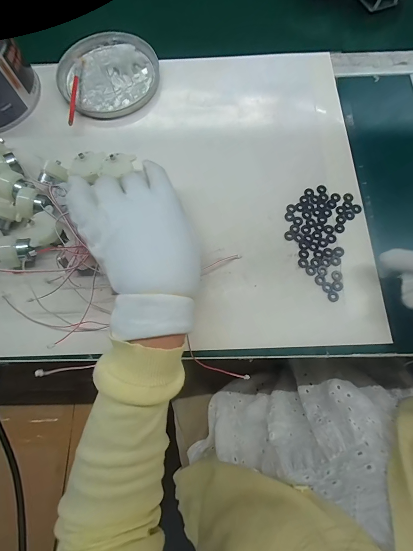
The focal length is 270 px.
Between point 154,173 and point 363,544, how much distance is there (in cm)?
32.3

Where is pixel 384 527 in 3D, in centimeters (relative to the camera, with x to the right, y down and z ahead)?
(12.0, 16.9, 18.3)

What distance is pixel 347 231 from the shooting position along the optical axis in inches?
11.59

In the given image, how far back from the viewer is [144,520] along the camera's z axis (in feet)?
0.743

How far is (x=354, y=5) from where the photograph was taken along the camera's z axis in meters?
0.405

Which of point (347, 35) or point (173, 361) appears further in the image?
point (347, 35)

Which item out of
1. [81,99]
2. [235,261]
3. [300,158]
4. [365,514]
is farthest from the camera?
[81,99]

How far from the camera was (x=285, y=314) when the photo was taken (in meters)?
0.276

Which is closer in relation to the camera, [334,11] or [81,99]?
[81,99]

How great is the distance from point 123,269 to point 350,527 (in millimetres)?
239

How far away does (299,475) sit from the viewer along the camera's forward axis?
251 millimetres

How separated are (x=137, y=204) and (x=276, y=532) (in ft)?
0.885

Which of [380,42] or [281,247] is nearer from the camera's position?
[281,247]

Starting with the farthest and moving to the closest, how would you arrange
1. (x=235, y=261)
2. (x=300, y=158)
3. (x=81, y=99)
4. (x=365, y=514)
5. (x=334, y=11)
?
(x=334, y=11), (x=81, y=99), (x=300, y=158), (x=235, y=261), (x=365, y=514)

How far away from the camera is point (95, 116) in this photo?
1.125 feet

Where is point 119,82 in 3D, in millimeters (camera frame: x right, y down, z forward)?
(-115, -255, 361)

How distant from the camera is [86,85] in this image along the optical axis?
1.179 feet

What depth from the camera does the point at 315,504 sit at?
0.210 meters

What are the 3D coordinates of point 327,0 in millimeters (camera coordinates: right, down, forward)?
(183, -416, 413)

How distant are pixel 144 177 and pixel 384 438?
1.106 ft

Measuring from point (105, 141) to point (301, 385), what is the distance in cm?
39.6

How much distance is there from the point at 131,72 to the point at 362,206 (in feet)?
1.119

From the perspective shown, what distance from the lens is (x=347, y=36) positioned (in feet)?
1.400
